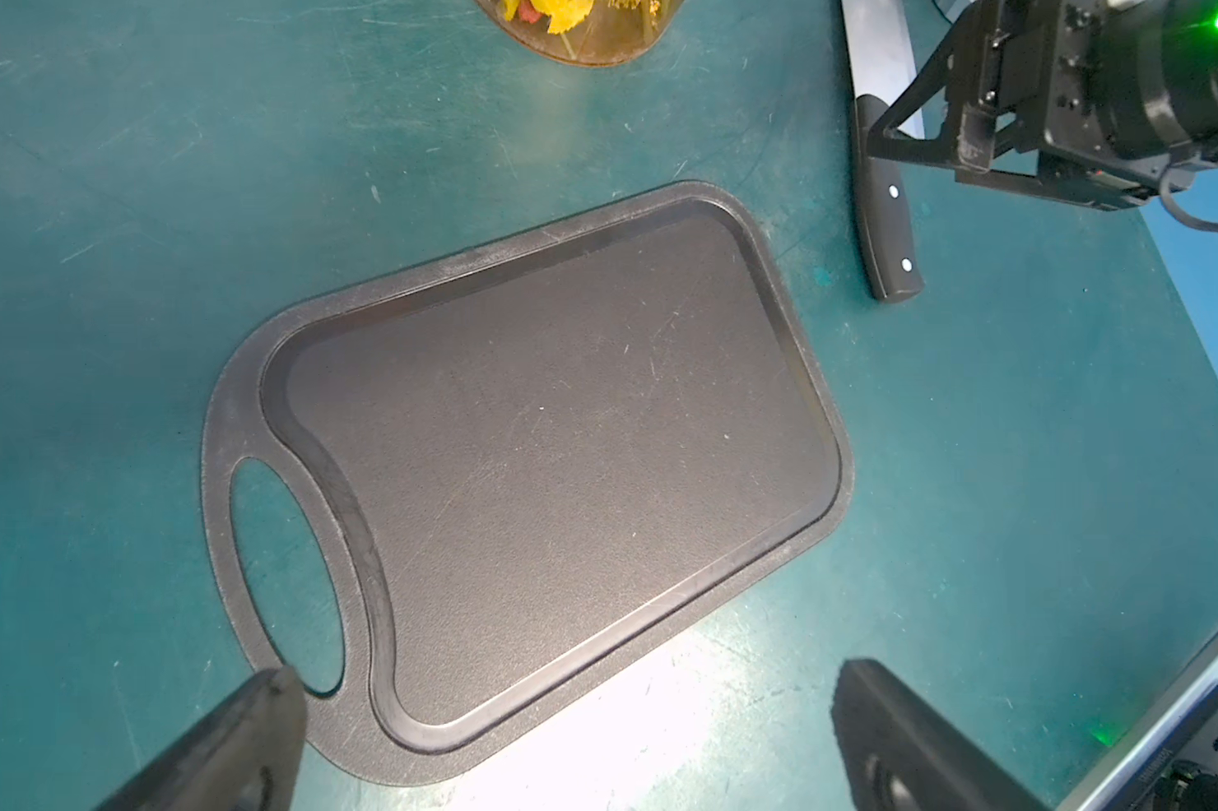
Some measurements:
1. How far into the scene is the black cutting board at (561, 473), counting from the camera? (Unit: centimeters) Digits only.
27.0
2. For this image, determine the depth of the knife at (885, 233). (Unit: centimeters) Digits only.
33.7
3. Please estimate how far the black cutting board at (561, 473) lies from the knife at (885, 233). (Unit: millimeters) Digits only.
240
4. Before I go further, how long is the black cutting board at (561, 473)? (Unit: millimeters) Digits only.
311
